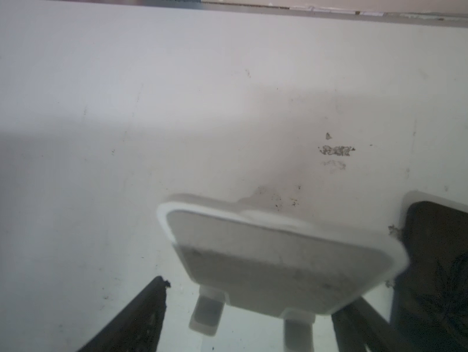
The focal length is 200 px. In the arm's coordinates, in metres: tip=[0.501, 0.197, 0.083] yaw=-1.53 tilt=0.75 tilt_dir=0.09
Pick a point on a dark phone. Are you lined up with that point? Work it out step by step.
Dark phone: pixel (455, 274)
Spot straight below the gripper: (252, 266)
Gap right in the picture: about 0.151 m
Gap up in the picture: about -0.002 m
Picture right, in the arm's axes = (cos(yaw), sin(yaw)) = (cos(-1.53), sin(-1.53)) = (0.041, -0.999)
Picture up, in the arm's axes = (-sin(yaw), cos(yaw)) = (0.999, 0.041)
Move = gap right * picture right + gap up * picture up = 0.151 * (0.041, -0.999) + (-0.002) * (0.999, 0.041) = (0.004, -0.151) m
Target = tip + move = (0.501, 0.197) + (0.004, -0.151) = (0.505, 0.046) m
Distance to move = sqrt(0.004^2 + (-0.151)^2) = 0.151 m
Lined up (within 0.02 m)? 0.151 >= 0.02, so no
